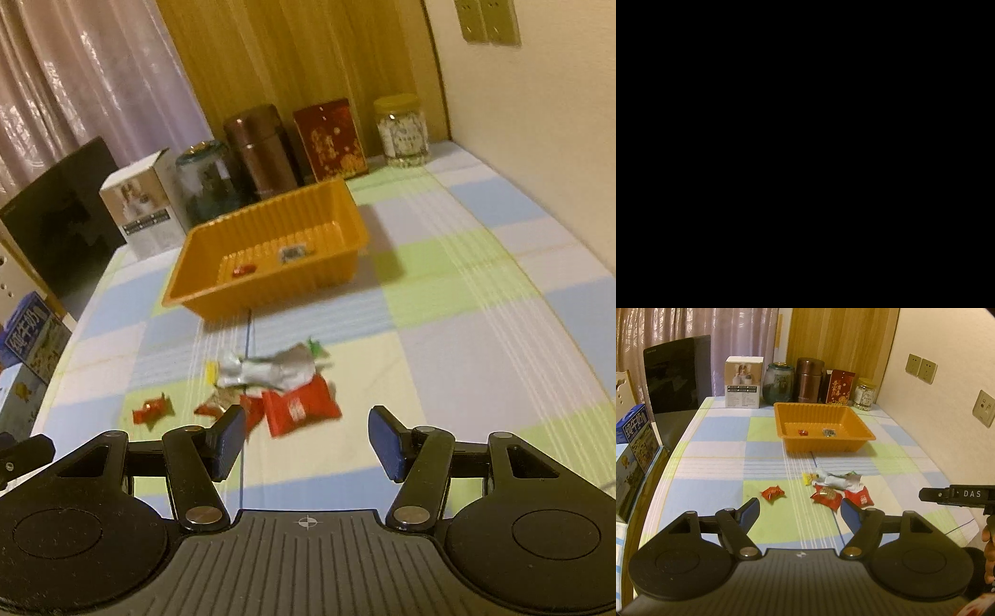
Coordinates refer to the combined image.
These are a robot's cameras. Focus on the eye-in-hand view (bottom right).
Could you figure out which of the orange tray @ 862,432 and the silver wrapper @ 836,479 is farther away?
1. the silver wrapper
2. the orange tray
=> 2
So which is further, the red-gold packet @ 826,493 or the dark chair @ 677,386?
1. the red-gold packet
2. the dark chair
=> 2
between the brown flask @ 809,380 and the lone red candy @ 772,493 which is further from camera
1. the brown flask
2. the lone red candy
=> 1
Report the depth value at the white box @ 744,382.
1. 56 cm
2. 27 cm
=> 1
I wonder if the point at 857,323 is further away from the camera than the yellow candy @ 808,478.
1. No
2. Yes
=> 2
